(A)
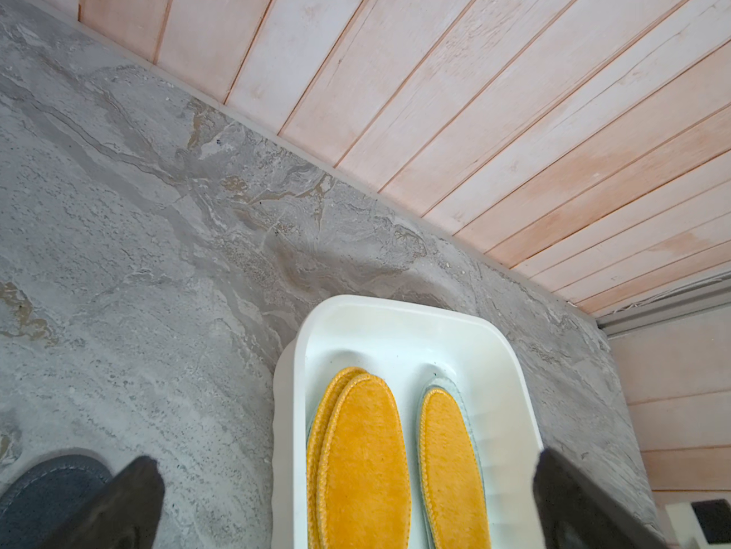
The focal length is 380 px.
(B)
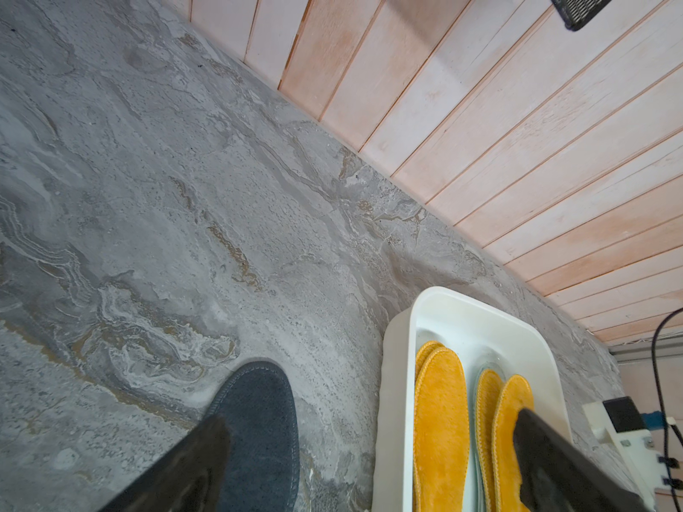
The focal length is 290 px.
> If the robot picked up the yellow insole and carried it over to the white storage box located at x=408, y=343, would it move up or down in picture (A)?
up
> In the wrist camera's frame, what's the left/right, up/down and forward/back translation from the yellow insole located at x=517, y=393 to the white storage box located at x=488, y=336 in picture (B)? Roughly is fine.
3 centimeters left, 6 centimeters up, 2 centimeters forward
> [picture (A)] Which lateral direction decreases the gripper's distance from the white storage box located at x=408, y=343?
right
